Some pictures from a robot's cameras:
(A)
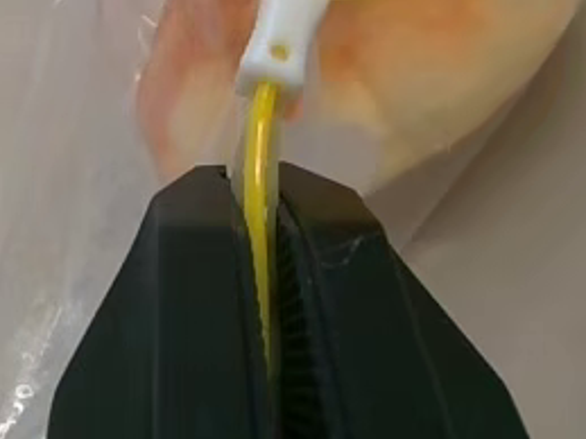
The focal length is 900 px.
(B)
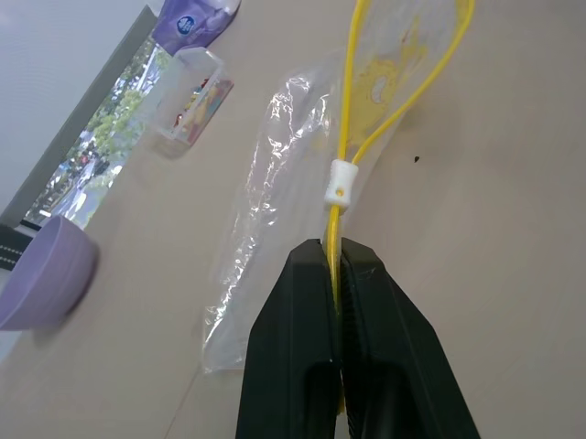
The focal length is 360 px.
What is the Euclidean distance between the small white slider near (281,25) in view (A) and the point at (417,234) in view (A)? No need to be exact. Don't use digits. seven centimetres
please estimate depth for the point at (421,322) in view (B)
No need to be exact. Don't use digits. seven centimetres
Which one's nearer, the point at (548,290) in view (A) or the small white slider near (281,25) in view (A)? the small white slider near (281,25) in view (A)
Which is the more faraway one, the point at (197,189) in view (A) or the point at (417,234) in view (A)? the point at (417,234) in view (A)
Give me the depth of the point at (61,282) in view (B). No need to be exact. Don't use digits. thirty-four centimetres
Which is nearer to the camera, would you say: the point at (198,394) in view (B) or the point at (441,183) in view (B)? the point at (441,183) in view (B)
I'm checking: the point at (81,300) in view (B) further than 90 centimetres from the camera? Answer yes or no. no
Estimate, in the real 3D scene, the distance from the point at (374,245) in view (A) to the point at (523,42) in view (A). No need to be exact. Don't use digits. seven centimetres
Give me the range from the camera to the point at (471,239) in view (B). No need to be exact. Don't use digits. thirteen centimetres
